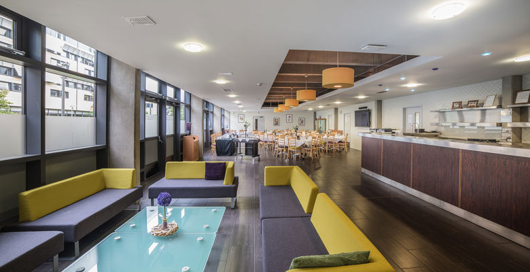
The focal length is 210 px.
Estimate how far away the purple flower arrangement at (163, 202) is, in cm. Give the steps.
Endpoints: (169, 193), (163, 216)
True span ≈ 27.2 cm
Apparent span = sqrt((169 - 163)^2 + (216 - 193)^2) = 24 px
Depth = focal length * true span / apparent span = 210 * 27.2 / 24 = 238.0 cm
